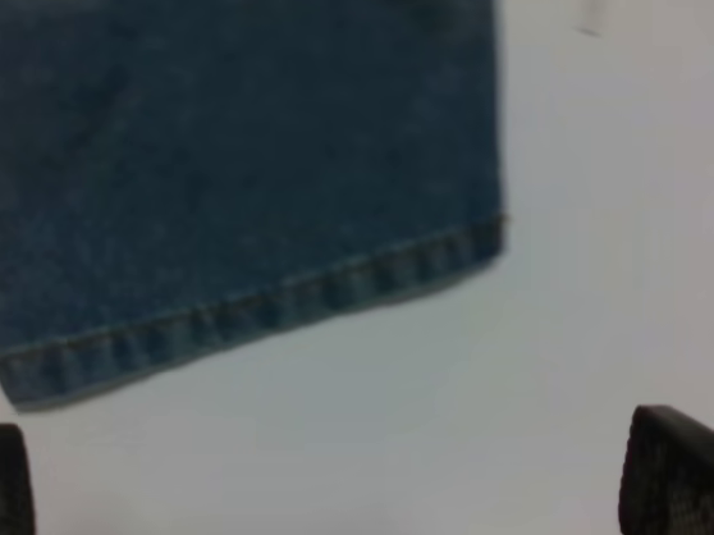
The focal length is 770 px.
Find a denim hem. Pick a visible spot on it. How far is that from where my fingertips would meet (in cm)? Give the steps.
Where the fingertips would meet: at (332, 473), depth ≈ 12.0 cm
Denim hem: at (50, 373), depth ≈ 25.1 cm
Ahead = object depth − fingertip depth = 25.1 − 12.0 = 13.1 cm
Right of the fingertips ≈ -8.6 cm
Down from the fingertips ≈ 0.1 cm
Straight-line distance = √(ahead² + right² + down²) = √(13.1² + (-8.6)² + 0.1²) = 15.7 cm
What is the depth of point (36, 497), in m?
0.260
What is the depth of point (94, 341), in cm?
25.4
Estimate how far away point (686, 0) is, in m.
0.301
